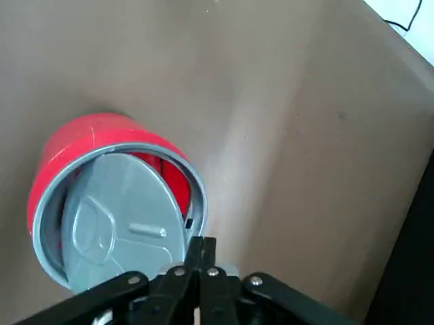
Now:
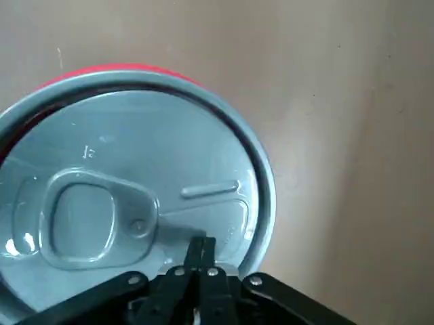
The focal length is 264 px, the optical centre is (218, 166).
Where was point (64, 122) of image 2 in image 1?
[98, 167]
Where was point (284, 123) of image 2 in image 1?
[221, 155]
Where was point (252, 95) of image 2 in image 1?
[200, 133]
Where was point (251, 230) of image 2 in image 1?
[192, 231]
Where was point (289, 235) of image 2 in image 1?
[217, 238]
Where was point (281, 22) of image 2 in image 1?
[225, 85]
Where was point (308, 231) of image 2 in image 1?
[232, 235]
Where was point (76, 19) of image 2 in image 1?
[76, 68]
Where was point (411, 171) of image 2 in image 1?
[308, 195]
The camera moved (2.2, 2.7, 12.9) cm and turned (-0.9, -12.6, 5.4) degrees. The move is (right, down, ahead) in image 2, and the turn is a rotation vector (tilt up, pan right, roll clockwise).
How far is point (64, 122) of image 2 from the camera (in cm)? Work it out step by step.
Same point in image 1: (98, 167)
Lens distortion: small
Without the rotation = (98, 167) rotated by (0.9, 12.6, -5.4) degrees = (163, 171)
Parallax in x = 163 - 64 = 99 px
Pixels from centre = 163 - 218 = -55 px
Depth = (focal length × move right - pixels from centre × move ahead) / parallax = (264 × 2.2 - (-55) × 12.9) / 99 = (580.8 - (-709.5)) / 99 = 1290.3 / 99 = 13.0 cm
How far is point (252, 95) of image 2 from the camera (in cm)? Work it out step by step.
Same point in image 1: (200, 133)
Lens distortion: small
Without the rotation = (200, 133) rotated by (0.9, 12.6, -5.4) degrees = (255, 128)
Parallax in y = 128 - 95 = 33 px
Pixels from centre = 128 - 166 = -38 px
Depth = (focal length × move down - pixels from centre × move ahead) / parallax = (264 × 2.7 - (-38) × 12.9) / 33 = (712.8 - (-490.2)) / 33 = 1203 / 33 = 36.5 cm
